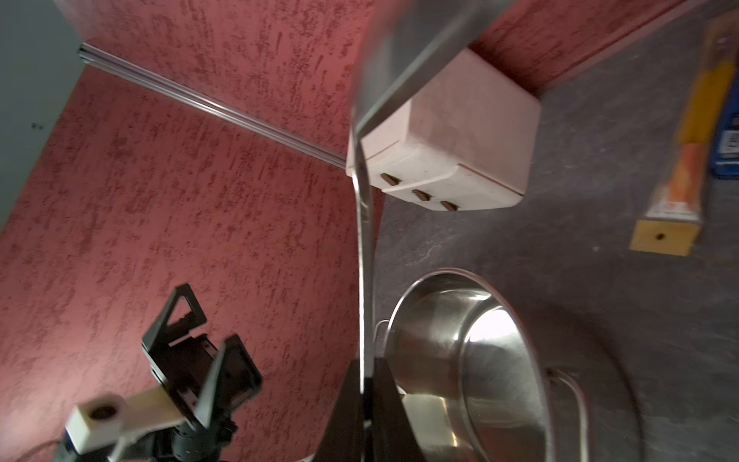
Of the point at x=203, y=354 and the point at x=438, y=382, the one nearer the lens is the point at x=203, y=354.
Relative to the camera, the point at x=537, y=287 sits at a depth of 40 centimeters.
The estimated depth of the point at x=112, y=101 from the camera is 71 centimeters.
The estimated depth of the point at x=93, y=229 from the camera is 67 centimeters.
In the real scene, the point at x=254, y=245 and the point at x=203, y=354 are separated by 53 centimeters, point to point.
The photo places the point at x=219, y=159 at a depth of 81 centimeters.
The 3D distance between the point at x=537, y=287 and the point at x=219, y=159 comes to 87 centimeters.
